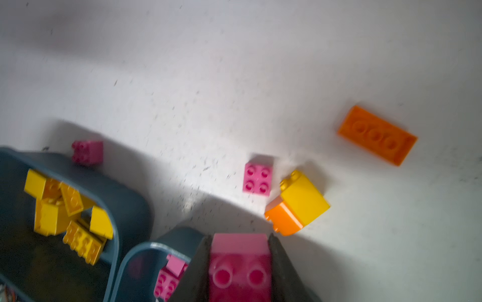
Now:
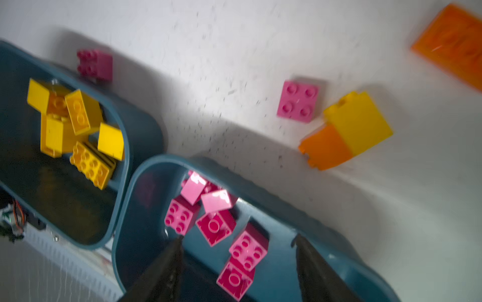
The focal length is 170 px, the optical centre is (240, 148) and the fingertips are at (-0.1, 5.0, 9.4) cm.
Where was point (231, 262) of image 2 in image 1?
out of view
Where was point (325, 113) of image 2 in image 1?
[279, 189]
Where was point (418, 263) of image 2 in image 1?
out of view
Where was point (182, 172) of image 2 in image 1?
[166, 252]
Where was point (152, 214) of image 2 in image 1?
[142, 286]
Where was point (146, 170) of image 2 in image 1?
[133, 256]
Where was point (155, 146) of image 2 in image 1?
[142, 221]
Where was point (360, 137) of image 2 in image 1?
[307, 210]
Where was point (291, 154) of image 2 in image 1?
[260, 219]
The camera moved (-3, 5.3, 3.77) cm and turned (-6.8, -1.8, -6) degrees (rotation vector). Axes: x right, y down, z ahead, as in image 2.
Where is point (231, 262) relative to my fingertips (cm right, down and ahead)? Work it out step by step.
In image 1: out of view, so can't triangulate
Estimated depth ~ 18.4 cm
Right of the camera ~ -1.0 cm
Down from the camera ~ 11.6 cm
Offset = (right, down, depth) - fingertips = (-1.0, 11.6, 18.4) - (-0.1, 5.0, 9.4) = (-0.9, 6.6, 9.0) cm
Would the fingertips close on that exact spot? no
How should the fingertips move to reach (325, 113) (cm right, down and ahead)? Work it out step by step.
In image 1: (279, 189)
Lens distortion: small, but non-square pixels can throw off triangulation
Estimated depth ~ 15.1 cm
Right of the camera ~ 7.6 cm
Down from the camera ~ -2.8 cm
Offset = (right, down, depth) - fingertips = (7.6, -2.8, 15.1) - (-0.1, 5.0, 9.4) = (7.7, -7.8, 5.7) cm
Would the fingertips close on that exact spot? no
